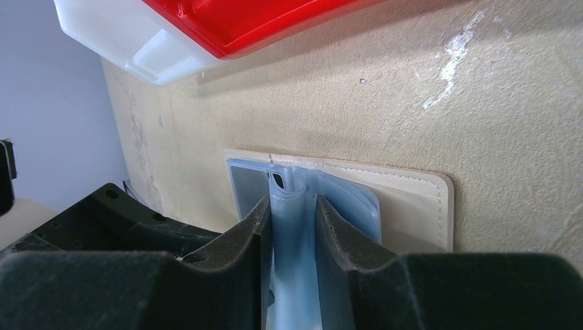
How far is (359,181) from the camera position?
0.427 feet

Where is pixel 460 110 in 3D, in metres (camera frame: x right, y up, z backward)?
(0.050, 0.018, -0.091)

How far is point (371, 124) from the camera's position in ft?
0.386

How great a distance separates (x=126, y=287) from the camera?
0.104 ft

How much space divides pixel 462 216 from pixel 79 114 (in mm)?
722

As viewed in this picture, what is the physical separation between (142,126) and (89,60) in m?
0.297

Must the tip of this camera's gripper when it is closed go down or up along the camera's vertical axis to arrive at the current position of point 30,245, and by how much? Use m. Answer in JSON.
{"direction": "down", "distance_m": 0.020}

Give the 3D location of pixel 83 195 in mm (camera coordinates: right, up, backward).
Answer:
(-462, -55, -638)

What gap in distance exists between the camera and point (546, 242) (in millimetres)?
82

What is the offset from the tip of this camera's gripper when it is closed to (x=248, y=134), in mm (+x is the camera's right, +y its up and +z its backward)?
(-30, 38, -46)

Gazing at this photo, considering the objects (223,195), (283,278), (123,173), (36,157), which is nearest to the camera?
(283,278)

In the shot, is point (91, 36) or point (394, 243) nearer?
point (394, 243)

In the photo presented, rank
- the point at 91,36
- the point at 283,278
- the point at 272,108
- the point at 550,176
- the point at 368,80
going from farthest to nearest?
the point at 91,36 → the point at 272,108 → the point at 283,278 → the point at 368,80 → the point at 550,176

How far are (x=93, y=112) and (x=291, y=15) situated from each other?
2.231ft

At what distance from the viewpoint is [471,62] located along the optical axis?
0.280 ft

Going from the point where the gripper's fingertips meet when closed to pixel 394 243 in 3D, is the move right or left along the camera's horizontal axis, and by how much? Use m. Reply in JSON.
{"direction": "right", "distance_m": 0.042}

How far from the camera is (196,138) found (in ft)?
0.892

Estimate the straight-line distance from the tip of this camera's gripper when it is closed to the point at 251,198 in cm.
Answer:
6.7

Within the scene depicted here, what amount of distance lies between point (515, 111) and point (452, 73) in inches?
0.81

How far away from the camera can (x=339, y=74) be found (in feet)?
0.407

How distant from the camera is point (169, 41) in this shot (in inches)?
5.81

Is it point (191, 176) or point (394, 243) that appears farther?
point (191, 176)

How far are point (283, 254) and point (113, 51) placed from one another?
0.179m

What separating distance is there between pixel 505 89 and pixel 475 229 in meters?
0.044

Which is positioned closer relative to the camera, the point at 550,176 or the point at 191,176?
the point at 550,176

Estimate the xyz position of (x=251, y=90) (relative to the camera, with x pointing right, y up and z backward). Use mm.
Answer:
(-28, 48, -180)

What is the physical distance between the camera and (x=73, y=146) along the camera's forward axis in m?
0.608
